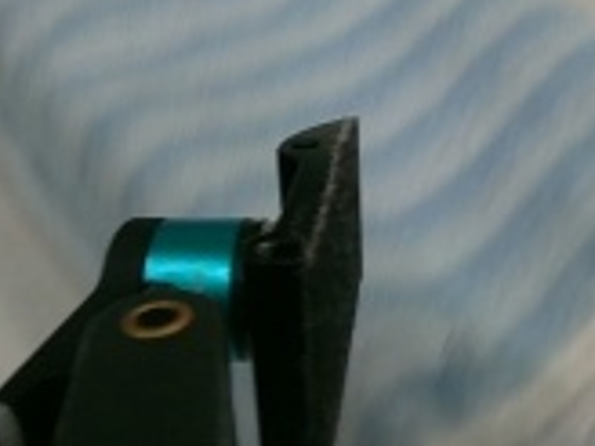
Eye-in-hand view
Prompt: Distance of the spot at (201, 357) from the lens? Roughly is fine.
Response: 66 mm

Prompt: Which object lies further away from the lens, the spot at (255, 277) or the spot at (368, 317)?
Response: The spot at (368, 317)

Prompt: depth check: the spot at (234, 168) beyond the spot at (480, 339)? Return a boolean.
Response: True

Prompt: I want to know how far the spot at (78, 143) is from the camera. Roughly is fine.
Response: 212 mm

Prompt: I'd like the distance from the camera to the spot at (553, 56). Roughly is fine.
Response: 215 mm

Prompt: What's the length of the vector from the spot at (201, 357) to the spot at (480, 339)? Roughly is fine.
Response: 109 mm

